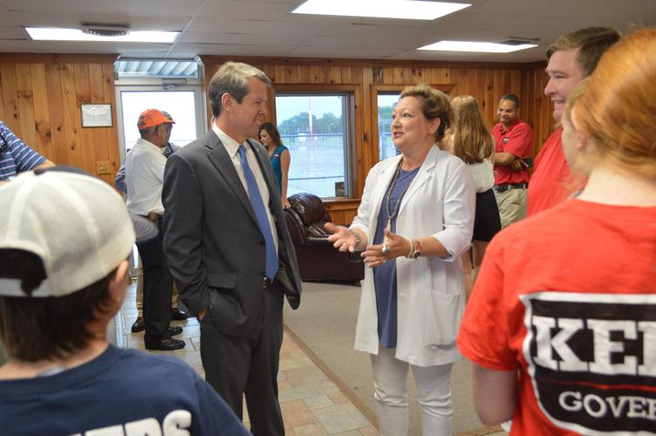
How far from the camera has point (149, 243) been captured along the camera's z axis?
380cm

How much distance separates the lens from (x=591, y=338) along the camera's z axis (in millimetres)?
774

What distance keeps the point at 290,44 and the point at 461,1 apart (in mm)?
2244

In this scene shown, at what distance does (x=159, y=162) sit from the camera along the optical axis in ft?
12.8

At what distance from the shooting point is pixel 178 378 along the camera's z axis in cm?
80

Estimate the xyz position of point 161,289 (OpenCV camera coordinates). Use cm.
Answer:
(-119, 52, 386)

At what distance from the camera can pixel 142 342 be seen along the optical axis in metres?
4.00

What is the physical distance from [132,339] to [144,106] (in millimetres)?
3723

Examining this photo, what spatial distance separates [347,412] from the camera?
2.82 metres

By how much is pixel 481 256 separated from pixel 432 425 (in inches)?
83.4

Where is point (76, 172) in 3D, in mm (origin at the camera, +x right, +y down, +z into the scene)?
(-363, -66, 776)

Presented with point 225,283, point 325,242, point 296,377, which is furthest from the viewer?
point 325,242

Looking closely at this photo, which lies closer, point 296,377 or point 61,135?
point 296,377

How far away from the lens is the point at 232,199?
193 centimetres

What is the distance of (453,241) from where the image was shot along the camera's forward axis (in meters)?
1.96

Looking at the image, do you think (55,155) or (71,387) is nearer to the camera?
(71,387)

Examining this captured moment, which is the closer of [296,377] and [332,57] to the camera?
[296,377]

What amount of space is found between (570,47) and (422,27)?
4.03 meters

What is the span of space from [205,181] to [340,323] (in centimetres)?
271

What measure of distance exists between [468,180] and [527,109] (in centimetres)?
671

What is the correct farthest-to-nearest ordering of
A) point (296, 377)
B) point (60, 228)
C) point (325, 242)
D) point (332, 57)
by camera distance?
point (332, 57), point (325, 242), point (296, 377), point (60, 228)

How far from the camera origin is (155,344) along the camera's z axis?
381cm

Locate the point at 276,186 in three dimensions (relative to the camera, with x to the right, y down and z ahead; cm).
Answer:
(-21, -13, 225)
